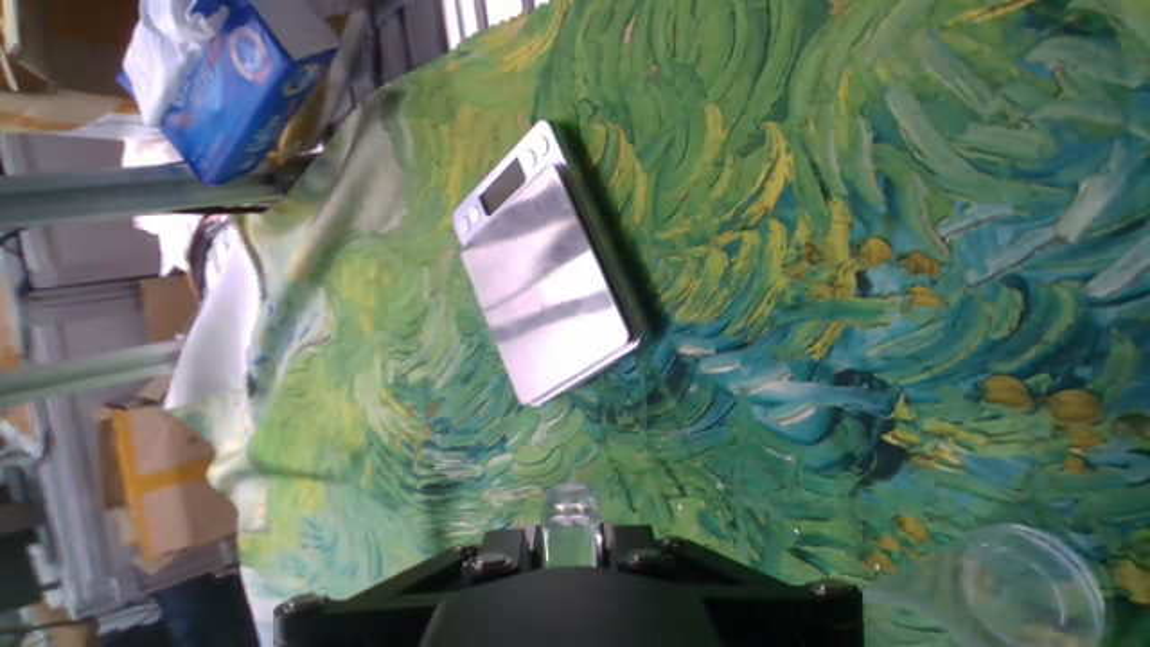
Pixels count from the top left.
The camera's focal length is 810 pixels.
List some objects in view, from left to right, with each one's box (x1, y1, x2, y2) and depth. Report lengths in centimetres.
1. cardboard box: [0, 0, 155, 138]; 56.7 cm
2. cardboard box: [111, 377, 237, 559]; 170.0 cm
3. cardboard box: [140, 275, 199, 343]; 186.7 cm
4. blue tissue box: [162, 0, 340, 185]; 49.6 cm
5. silver digital scale: [453, 122, 641, 406]; 42.0 cm
6. clear glass beaker: [864, 525, 1105, 647]; 28.1 cm

